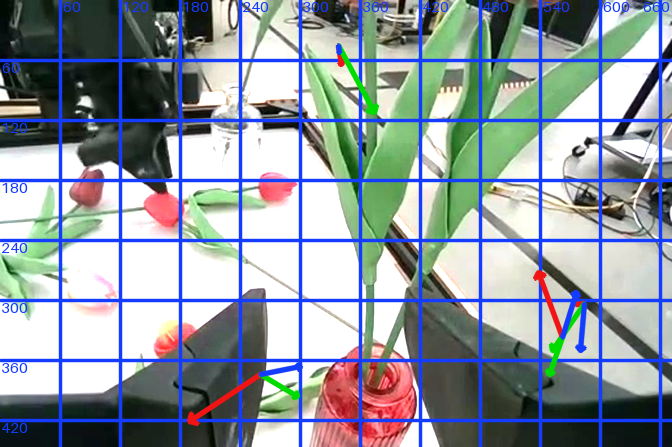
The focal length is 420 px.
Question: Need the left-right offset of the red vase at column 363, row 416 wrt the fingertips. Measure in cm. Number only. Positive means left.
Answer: -2.1

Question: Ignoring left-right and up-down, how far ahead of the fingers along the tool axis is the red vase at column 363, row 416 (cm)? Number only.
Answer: 6.4

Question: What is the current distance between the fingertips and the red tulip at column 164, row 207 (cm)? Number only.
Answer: 40.2

